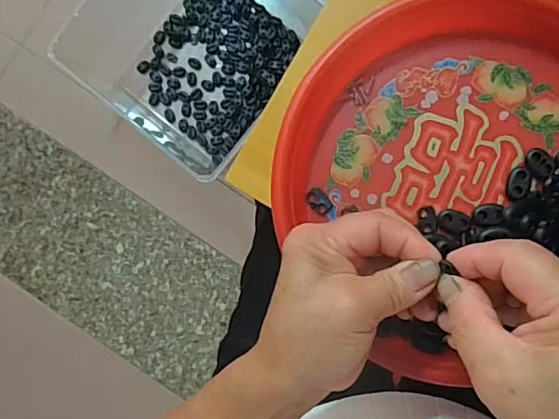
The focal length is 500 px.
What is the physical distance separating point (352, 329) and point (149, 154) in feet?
2.487

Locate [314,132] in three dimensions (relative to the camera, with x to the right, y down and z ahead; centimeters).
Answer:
(2.4, -4.9, 33.2)

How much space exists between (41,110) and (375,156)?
30.59 inches

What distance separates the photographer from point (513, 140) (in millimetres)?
313

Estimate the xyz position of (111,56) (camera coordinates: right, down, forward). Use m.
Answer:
(-0.279, -0.256, 0.921)

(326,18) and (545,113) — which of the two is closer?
(545,113)

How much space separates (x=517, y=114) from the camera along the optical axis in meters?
0.314

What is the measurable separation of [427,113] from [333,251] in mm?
136

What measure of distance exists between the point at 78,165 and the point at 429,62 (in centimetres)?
74.6

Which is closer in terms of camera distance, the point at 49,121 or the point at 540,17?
the point at 540,17

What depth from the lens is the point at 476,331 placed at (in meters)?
0.208

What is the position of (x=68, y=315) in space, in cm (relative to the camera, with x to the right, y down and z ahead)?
(-36.5, 19.0, 91.3)

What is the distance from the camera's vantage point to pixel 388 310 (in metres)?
0.235

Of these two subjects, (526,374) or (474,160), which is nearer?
(526,374)

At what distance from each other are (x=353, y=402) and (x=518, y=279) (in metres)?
0.197

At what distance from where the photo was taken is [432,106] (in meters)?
0.324

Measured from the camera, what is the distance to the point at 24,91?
0.939 m

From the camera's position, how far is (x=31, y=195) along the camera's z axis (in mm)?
932

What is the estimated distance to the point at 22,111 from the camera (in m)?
0.948

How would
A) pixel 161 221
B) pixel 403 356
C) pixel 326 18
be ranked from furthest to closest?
pixel 161 221 > pixel 326 18 > pixel 403 356

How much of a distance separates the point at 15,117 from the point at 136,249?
31.6cm

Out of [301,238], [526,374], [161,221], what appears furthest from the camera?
[161,221]

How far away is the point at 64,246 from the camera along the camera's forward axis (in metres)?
0.916
